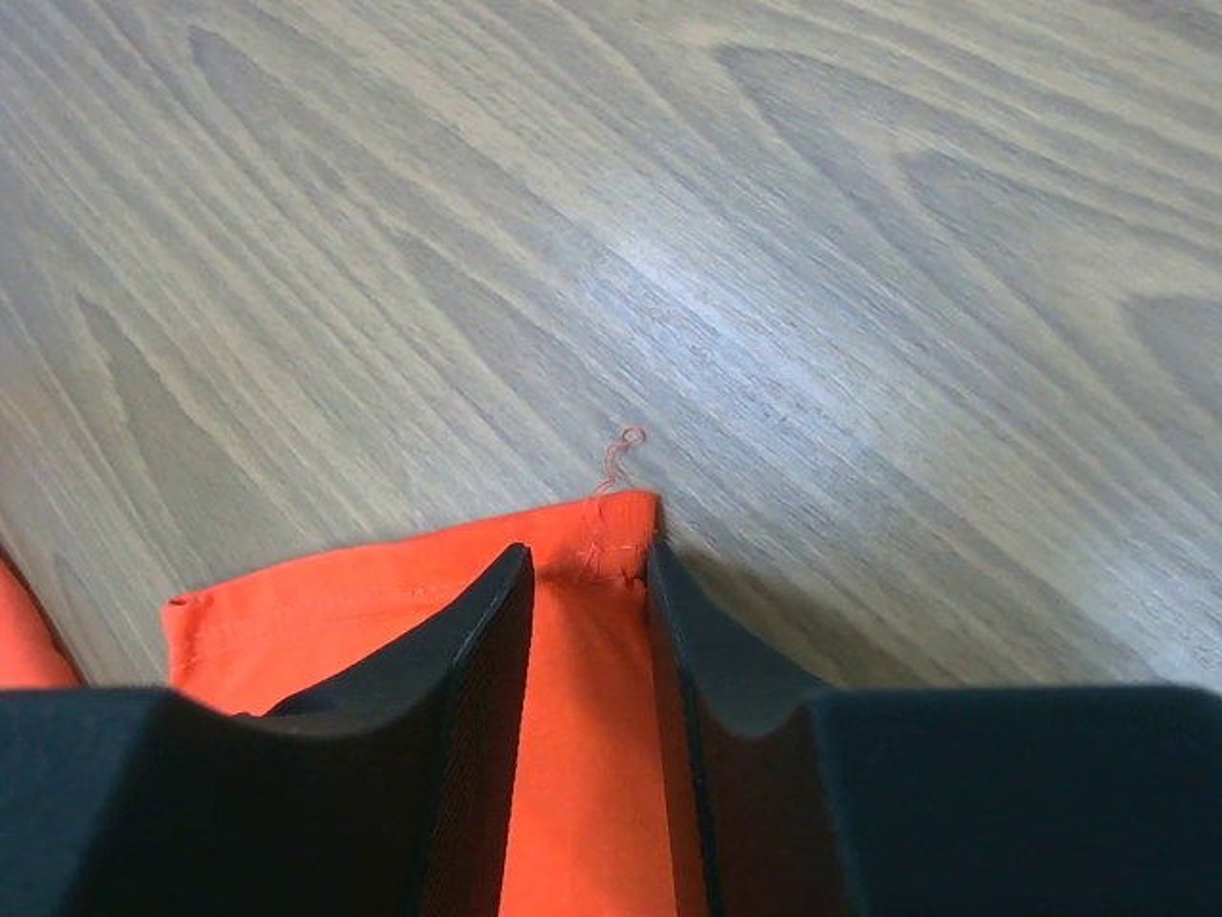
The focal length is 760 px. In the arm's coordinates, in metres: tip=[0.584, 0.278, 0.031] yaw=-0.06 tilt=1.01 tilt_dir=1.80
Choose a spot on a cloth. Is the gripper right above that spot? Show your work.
Cloth: pixel (273, 631)
Where the gripper would land: (603, 559)
Gap right in the picture ≈ -0.098 m
Gap up in the picture ≈ -0.020 m
Picture right, in the arm's axes = (cos(yaw), sin(yaw)) = (cos(-0.06), sin(-0.06)) = (0.998, -0.060)
Picture up, in the arm's axes = (-sin(yaw), cos(yaw)) = (0.060, 0.998)
Move = gap right × picture right + gap up × picture up = -0.098 × (0.998, -0.060) + (-0.020) × (0.060, 0.998) = (-0.099, -0.014) m
Target = tip + move = (0.584, 0.278) + (-0.099, -0.014) = (0.485, 0.264) m
Distance to move = √((-0.099)² + (-0.014)²) = 0.100 m
Lined up (within 0.02 m)? 0.100 ≥ 0.02, so no
